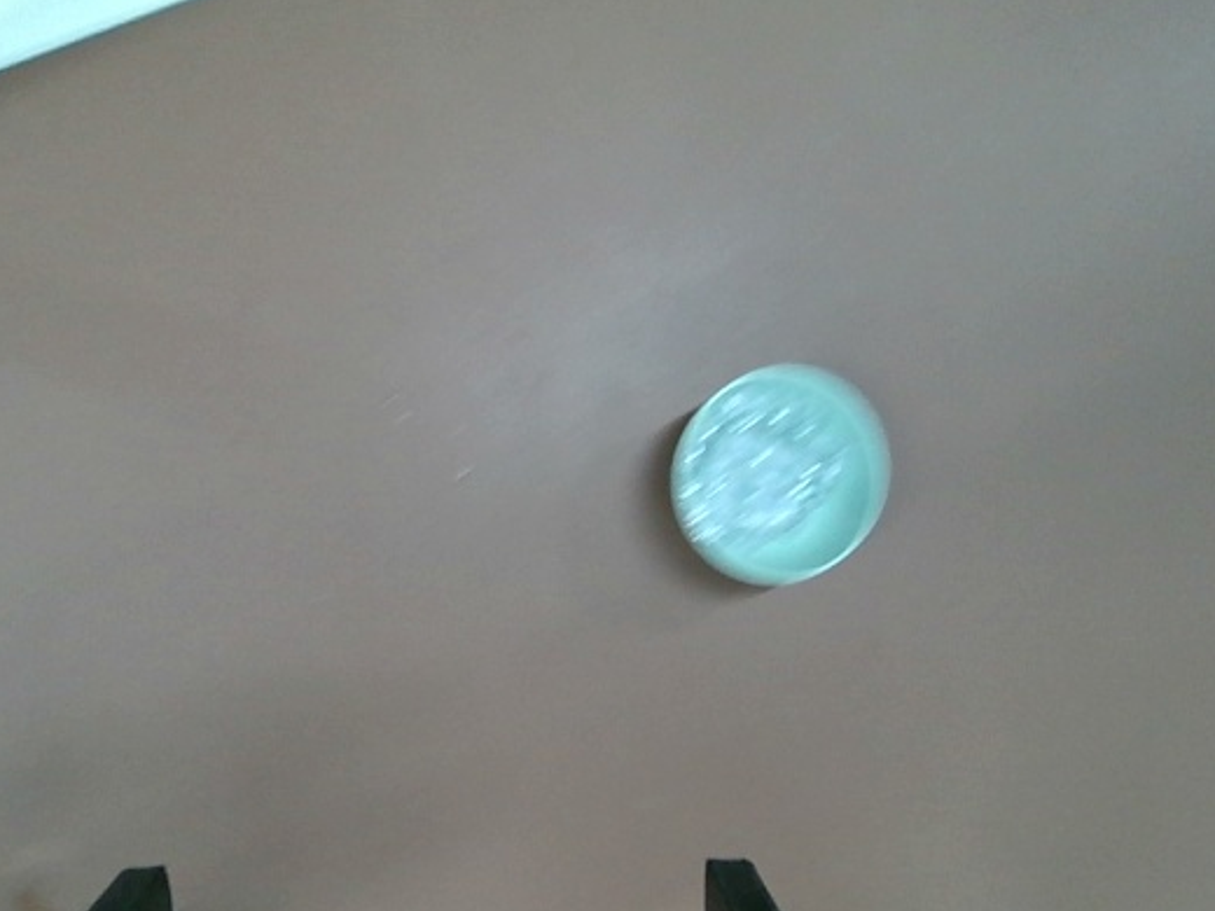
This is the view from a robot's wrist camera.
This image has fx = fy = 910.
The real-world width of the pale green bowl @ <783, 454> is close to 14.4 cm.
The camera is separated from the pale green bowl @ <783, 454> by 59.7 cm.
